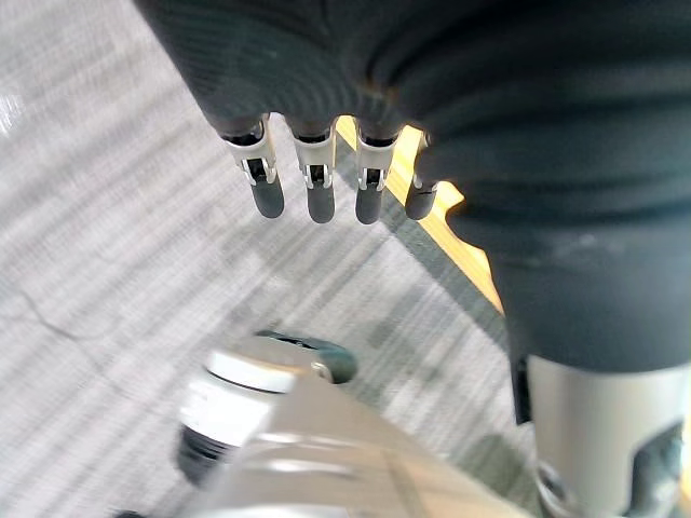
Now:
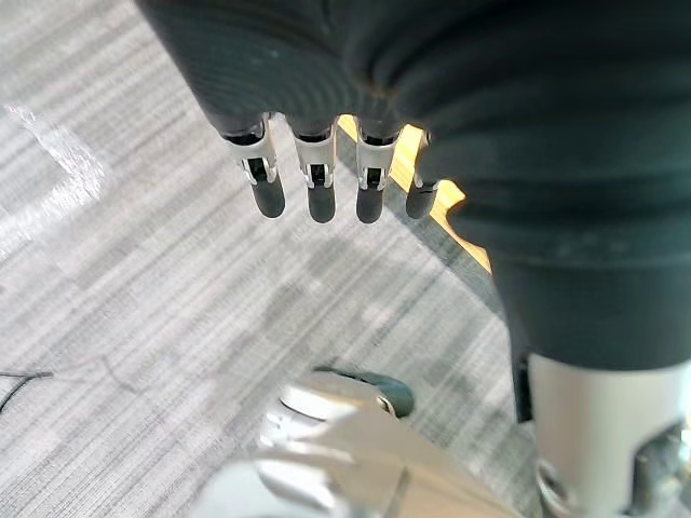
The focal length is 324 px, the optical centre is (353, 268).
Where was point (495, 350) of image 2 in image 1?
[437, 314]
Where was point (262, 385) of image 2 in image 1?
[201, 348]
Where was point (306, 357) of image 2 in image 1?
[247, 320]
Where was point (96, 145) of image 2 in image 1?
[8, 76]
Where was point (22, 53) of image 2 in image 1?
out of view
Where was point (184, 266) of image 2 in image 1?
[109, 218]
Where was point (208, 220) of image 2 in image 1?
[139, 169]
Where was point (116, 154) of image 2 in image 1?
[29, 88]
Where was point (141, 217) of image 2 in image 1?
[59, 161]
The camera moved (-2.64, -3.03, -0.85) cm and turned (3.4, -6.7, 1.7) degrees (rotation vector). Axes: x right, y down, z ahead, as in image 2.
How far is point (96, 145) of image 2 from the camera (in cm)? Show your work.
Same point in image 1: (8, 76)
Lens distortion: too large to triangulate
Depth: about 56.1 cm
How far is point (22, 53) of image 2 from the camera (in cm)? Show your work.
Same point in image 1: out of view, so can't triangulate
Depth: about 57.2 cm
